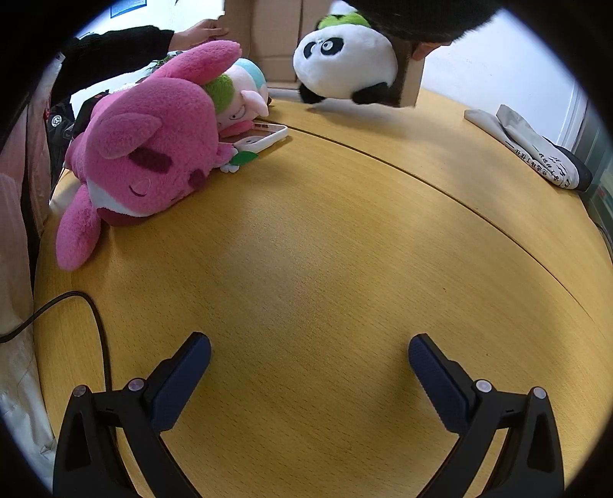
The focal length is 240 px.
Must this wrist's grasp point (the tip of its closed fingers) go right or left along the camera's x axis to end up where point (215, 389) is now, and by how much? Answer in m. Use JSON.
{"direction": "left", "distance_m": 0.049}

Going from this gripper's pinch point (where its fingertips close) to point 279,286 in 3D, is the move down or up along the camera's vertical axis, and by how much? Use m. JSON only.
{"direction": "up", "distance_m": 0.023}

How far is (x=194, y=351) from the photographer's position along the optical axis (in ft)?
0.303

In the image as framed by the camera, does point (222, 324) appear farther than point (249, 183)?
No

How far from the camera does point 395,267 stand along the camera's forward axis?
0.485 feet

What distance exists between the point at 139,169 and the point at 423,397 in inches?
9.16

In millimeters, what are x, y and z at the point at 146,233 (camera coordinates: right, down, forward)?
(-140, -27, 169)

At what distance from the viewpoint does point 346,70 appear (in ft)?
0.732

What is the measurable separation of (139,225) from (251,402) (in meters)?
0.181

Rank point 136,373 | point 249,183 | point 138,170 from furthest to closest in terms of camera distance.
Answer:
point 249,183, point 138,170, point 136,373

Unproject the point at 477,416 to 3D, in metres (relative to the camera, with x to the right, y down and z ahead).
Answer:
(0.053, 0.048, 0.048)

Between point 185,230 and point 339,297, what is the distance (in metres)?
0.129

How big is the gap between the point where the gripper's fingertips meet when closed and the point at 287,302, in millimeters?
20

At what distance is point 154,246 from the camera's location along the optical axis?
16.0 centimetres

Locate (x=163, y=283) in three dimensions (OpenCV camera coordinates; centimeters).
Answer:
(-9.9, 1.3, 14.0)

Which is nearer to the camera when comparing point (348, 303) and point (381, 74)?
point (348, 303)

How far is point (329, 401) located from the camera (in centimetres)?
10.1

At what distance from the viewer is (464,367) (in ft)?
0.346

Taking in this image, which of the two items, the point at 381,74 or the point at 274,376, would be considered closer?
the point at 274,376

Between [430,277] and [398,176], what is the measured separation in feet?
0.394

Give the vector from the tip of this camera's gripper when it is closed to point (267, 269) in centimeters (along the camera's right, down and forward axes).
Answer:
(-2.6, -3.3, 1.7)

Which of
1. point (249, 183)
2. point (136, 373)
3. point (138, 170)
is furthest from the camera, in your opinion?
point (249, 183)

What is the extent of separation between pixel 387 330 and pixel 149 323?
14.4 cm

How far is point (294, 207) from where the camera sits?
181 millimetres

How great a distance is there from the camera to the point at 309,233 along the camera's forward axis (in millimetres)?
165

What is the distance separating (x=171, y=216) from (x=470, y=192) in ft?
0.991

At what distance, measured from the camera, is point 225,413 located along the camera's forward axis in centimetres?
9.5
